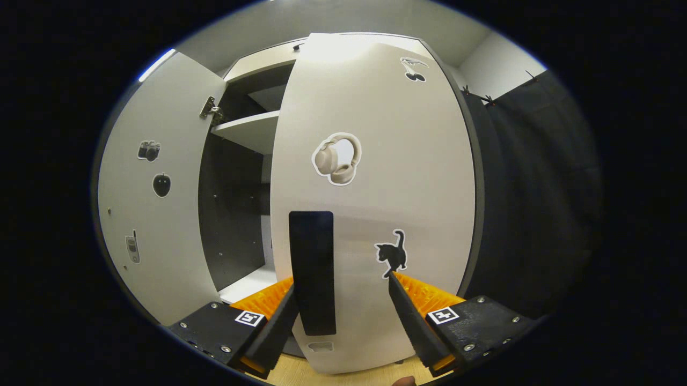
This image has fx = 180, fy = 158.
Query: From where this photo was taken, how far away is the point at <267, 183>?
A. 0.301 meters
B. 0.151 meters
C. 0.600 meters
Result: C. 0.600 meters
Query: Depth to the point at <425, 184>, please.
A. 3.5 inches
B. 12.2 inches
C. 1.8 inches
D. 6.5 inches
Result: D. 6.5 inches
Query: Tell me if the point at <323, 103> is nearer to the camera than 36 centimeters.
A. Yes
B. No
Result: A. Yes
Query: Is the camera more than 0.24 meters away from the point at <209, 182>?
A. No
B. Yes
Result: B. Yes
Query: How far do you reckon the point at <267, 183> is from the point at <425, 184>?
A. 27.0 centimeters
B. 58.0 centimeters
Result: B. 58.0 centimeters
